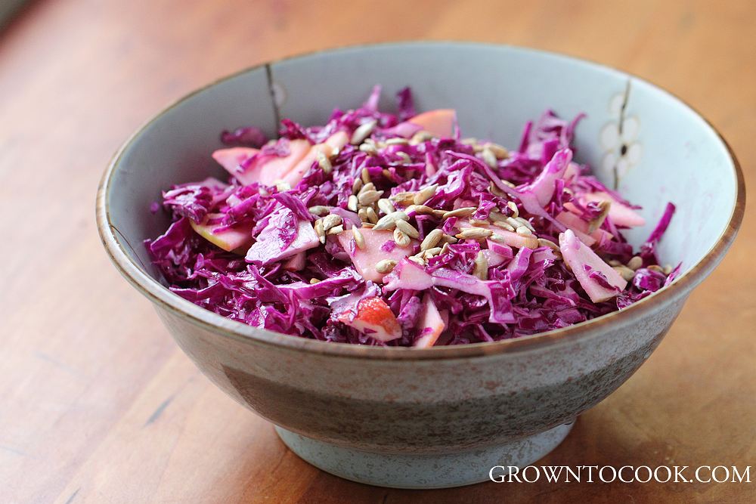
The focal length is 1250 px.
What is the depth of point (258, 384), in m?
0.390
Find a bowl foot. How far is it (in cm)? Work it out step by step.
Position in the image: (423, 462)
Edge pixels: (292, 450), (566, 434)
Apparent span = √((566 − 292)² + (450 − 434)²) = 274 px
Actual span ≈ 9.4 cm
Distance from the camera = focal length × actual span / apparent span = 1250 × 9.4 / 274 = 42.9 cm
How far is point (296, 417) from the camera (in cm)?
39.6
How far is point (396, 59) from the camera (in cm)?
53.9
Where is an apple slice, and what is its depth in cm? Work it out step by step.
Position in the image: (373, 252)
Edge pixels: (341, 245), (410, 254)
Apparent span = √((410 − 341)² + (254 − 245)²) = 70 px
Actual span ≈ 2.3 cm
Distance from the camera = focal length × actual span / apparent span = 1250 × 2.3 / 70 = 41.1 cm
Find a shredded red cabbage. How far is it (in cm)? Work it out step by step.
Position in the image: (406, 233)
Edge pixels: (149, 241), (659, 237)
Apparent span = √((659 − 149)² + (241 − 237)²) = 510 px
Actual span ≈ 17.9 cm
Distance from the camera = focal length × actual span / apparent span = 1250 × 17.9 / 510 = 43.9 cm
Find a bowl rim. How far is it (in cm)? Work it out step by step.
Position in the image: (404, 353)
Edge pixels: (109, 253), (731, 244)
Apparent span = √((731 − 109)² + (253 − 244)²) = 622 px
Actual span ≈ 18.6 cm
Distance from the camera = focal length × actual span / apparent span = 1250 × 18.6 / 622 = 37.4 cm
